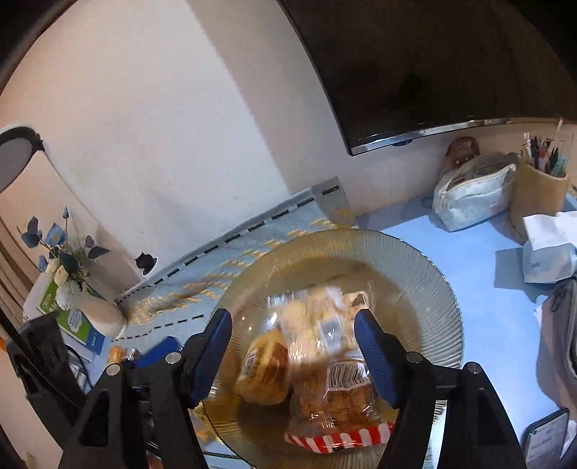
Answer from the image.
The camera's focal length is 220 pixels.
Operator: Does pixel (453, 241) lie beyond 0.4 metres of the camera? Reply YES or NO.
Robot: NO
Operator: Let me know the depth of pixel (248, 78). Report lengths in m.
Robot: About 0.212 metres
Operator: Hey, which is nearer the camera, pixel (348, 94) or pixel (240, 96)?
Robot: Pixel (348, 94)
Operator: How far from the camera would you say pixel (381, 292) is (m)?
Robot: About 0.238 metres
